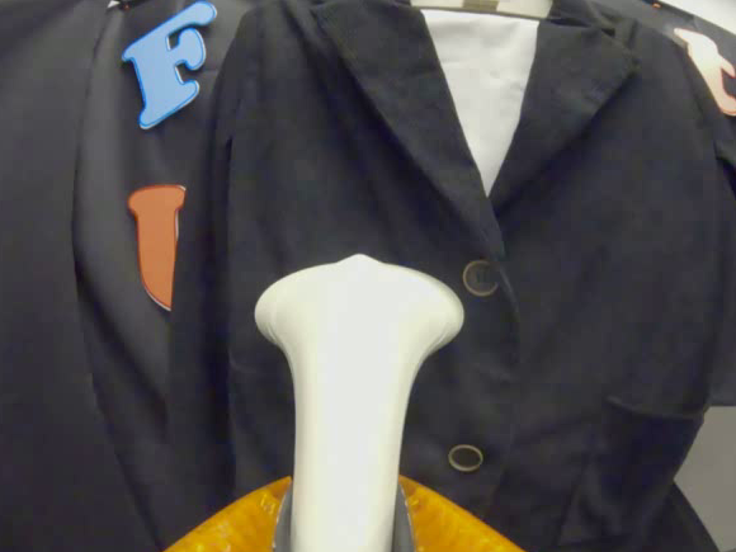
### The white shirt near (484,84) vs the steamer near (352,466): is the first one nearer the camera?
Nope.

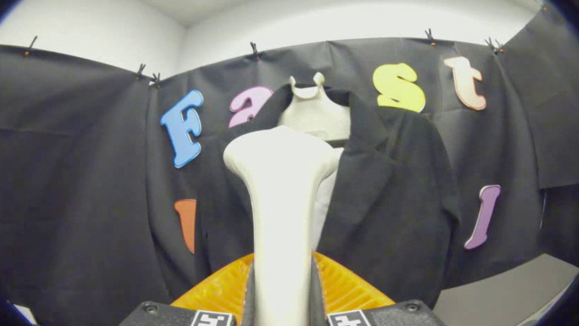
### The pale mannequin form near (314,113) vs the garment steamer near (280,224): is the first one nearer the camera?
Nope.

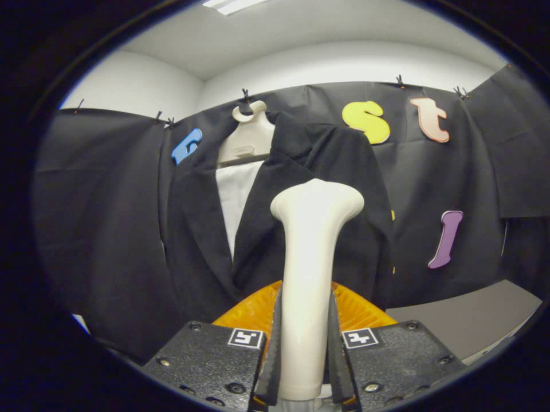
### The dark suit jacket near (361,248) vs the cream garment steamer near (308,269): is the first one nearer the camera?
Nope.

